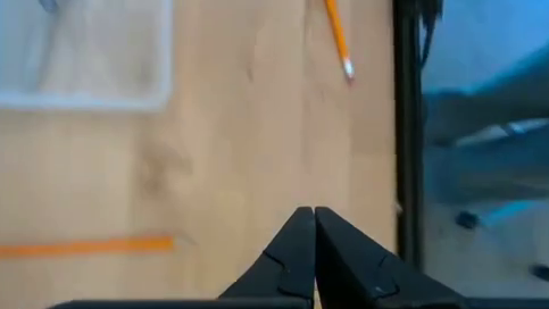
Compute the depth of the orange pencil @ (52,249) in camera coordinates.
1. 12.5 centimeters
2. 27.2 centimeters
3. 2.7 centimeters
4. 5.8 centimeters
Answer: 2. 27.2 centimeters
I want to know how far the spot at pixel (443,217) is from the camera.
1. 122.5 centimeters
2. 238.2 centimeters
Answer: 1. 122.5 centimeters
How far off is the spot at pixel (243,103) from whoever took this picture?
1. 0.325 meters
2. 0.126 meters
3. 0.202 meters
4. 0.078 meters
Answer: 1. 0.325 meters
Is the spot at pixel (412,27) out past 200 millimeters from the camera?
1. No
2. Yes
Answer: 2. Yes
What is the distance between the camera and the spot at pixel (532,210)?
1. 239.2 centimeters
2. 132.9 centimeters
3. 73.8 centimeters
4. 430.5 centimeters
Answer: 2. 132.9 centimeters
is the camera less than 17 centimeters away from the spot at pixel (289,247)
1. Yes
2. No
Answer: 1. Yes
